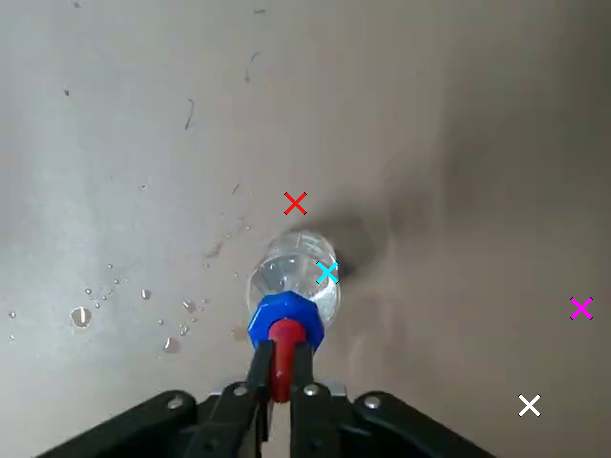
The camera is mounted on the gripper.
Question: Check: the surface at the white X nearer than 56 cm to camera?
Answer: Yes.

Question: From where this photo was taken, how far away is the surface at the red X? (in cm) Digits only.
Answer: 26.8

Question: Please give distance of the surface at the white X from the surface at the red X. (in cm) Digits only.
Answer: 25.6

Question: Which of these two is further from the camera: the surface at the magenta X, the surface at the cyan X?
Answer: surface at the magenta X

